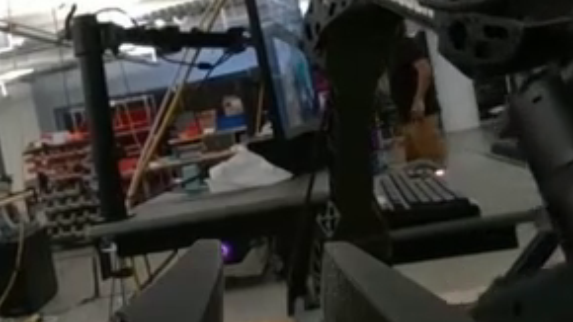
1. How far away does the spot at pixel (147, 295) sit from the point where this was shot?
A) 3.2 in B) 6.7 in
A
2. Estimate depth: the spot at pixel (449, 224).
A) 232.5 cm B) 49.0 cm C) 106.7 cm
C
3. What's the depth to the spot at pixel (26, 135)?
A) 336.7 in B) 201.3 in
B
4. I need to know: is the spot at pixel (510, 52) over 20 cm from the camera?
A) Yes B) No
A
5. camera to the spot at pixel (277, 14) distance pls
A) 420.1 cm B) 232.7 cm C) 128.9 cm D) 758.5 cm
C
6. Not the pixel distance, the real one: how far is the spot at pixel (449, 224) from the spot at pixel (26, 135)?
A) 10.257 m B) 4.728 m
B
